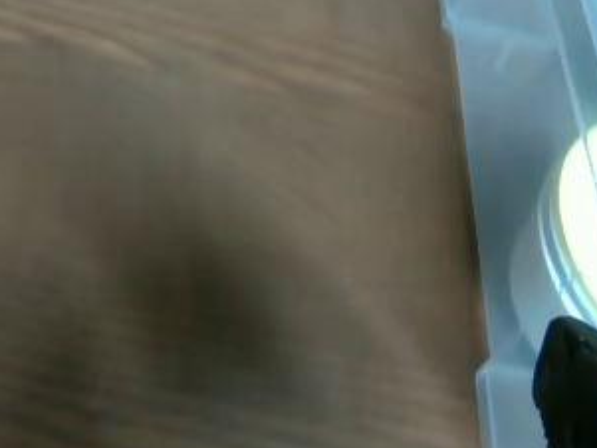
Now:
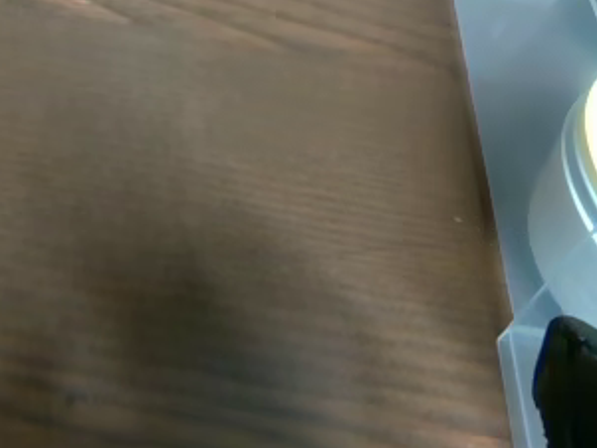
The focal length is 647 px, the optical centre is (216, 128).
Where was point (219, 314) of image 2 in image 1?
[226, 345]
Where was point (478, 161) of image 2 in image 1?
[470, 205]
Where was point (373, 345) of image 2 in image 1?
[364, 377]
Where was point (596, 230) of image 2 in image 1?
[563, 291]
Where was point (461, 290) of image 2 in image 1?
[446, 328]
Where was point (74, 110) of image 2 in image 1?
[100, 150]
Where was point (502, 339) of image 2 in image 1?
[480, 376]
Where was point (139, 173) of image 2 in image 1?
[158, 212]
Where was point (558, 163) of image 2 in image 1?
[536, 220]
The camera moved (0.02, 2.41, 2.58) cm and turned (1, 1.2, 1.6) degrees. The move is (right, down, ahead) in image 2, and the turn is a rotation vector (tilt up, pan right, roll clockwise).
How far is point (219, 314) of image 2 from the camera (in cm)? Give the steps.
In image 1: (226, 345)
Lens distortion: small
With the camera's turn undone = (226, 345) rotated by (-1, -1.2, -1.6) degrees = (219, 357)
Disparity in y = 357 - 314 = 43 px
Pixels from centre = 357 - 128 = 229 px
Depth = (focal length * move down - pixels from centre * move ahead) / disparity = (647 * 2.41 - 229 * 2.58) / 43 = (1559.27 - 590.82) / 43 = 968.45 / 43 = 22.5 cm
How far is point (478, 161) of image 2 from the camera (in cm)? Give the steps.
In image 1: (470, 205)
Lens distortion: small
With the camera's turn undone = (470, 205) rotated by (-1, -1.2, -1.6) degrees = (457, 209)
Disparity in y = 209 - 161 = 48 px
Pixels from centre = 209 - 128 = 81 px
Depth = (focal length * move down - pixels from centre * move ahead) / disparity = (647 * 2.41 - 81 * 2.58) / 48 = (1559.27 - 208.98) / 48 = 1350.29 / 48 = 28.1 cm
